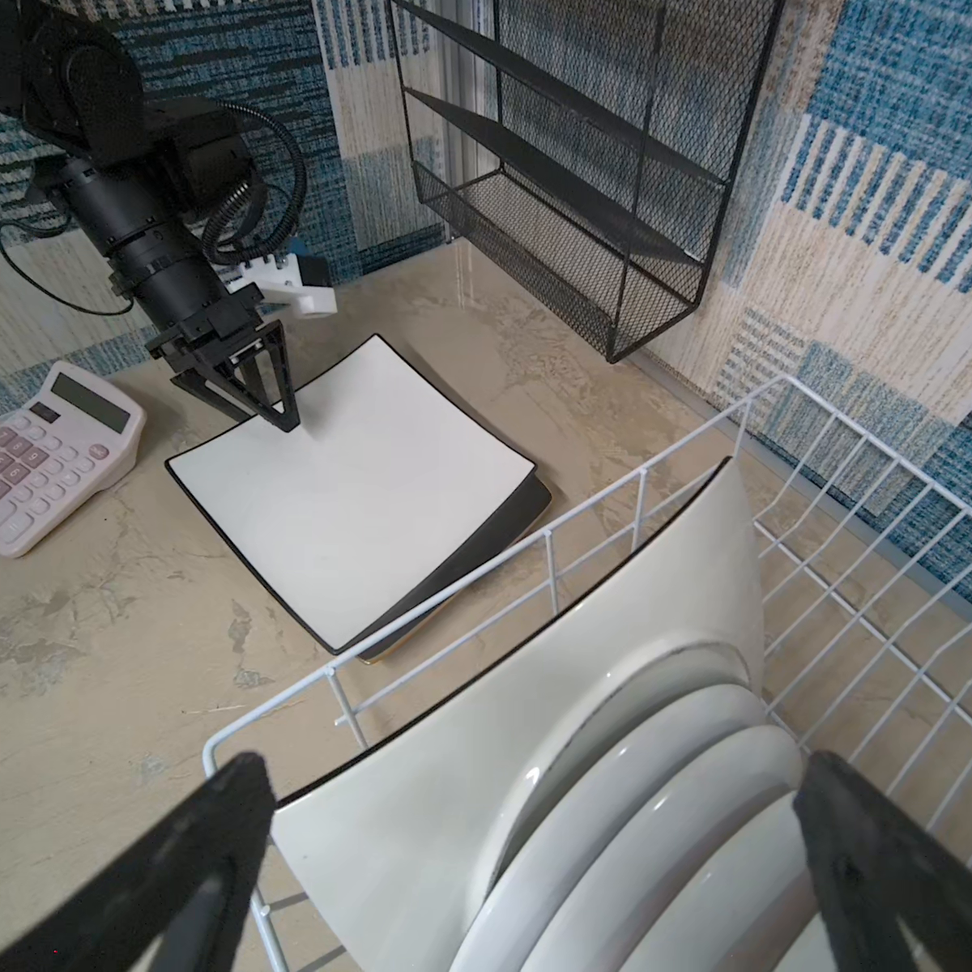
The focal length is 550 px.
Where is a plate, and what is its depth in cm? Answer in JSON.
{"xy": [748, 771], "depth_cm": 21.1}
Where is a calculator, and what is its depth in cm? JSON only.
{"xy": [56, 450], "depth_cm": 46.3}
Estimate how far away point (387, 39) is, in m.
0.606
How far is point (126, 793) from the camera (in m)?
0.339
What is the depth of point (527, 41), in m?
0.584
